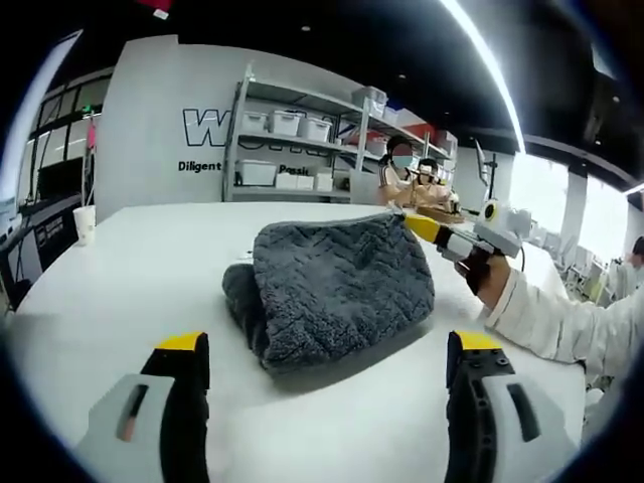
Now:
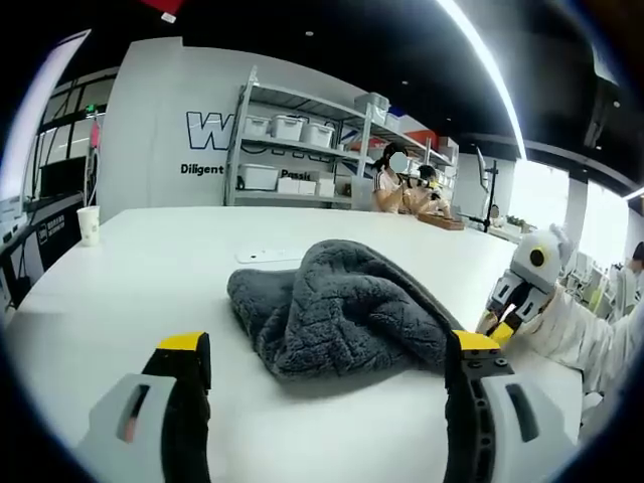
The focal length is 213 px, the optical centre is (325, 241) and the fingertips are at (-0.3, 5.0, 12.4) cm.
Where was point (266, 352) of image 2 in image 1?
[259, 348]
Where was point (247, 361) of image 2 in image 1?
[242, 358]
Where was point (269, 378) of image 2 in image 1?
[264, 374]
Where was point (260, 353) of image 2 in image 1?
[254, 349]
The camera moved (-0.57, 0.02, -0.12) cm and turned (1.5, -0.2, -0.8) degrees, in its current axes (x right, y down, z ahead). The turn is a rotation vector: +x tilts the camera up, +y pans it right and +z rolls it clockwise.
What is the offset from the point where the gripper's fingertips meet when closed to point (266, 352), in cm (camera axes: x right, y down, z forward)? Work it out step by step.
Match in image 1: (259, 348)
Lens distortion: too large to triangulate
Depth by eye ≈ 15.5 cm
Right of the camera ≈ -5.0 cm
Down from the camera ≈ 9.2 cm
Offset = (right, down, depth) - fingertips = (-5.0, 9.2, 15.5) - (-0.3, 5.0, 12.4) = (-4.7, 4.2, 3.1) cm
Is that point where the fingertips would close? no
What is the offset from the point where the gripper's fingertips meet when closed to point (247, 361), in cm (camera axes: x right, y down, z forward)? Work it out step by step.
Match in image 1: (242, 358)
Lens distortion: too large to triangulate
Depth by eye ≈ 16.1 cm
Right of the camera ≈ -7.1 cm
Down from the camera ≈ 10.9 cm
Offset = (right, down, depth) - fingertips = (-7.1, 10.9, 16.1) - (-0.3, 5.0, 12.4) = (-6.8, 5.9, 3.7) cm
Is that point where the fingertips would close? no
